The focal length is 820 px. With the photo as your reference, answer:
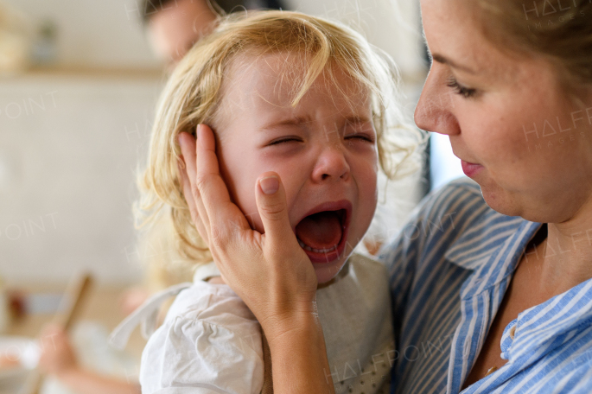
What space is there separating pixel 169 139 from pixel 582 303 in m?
0.56

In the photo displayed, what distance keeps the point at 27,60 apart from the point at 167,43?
0.94m

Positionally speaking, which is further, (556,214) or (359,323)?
(359,323)

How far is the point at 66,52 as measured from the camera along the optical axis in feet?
10.9

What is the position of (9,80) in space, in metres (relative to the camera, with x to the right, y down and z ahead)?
(-1.09, -0.44, 3.14)

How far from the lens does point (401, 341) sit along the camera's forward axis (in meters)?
1.08

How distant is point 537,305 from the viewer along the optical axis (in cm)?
87

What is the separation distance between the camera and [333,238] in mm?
1010

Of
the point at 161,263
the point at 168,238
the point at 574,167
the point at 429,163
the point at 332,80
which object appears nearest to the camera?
the point at 574,167

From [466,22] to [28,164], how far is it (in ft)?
9.49

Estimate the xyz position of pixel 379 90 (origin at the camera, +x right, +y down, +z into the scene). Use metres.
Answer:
(0.11, -0.14, 1.10)

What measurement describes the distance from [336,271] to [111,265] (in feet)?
8.44

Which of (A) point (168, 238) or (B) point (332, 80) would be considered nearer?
(B) point (332, 80)

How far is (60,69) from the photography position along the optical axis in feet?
10.3

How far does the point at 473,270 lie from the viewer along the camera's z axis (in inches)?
40.3

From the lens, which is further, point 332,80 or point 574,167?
point 332,80

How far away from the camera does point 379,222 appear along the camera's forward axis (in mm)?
1383

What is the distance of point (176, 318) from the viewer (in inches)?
36.0

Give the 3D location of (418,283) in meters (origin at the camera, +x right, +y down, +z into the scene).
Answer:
(0.17, 0.12, 1.09)

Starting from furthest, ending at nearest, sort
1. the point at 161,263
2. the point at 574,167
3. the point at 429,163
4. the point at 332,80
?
the point at 429,163 → the point at 161,263 → the point at 332,80 → the point at 574,167

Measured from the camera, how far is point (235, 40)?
3.38 ft

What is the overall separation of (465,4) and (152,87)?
8.83 feet

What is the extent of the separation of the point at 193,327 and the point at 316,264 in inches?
6.9
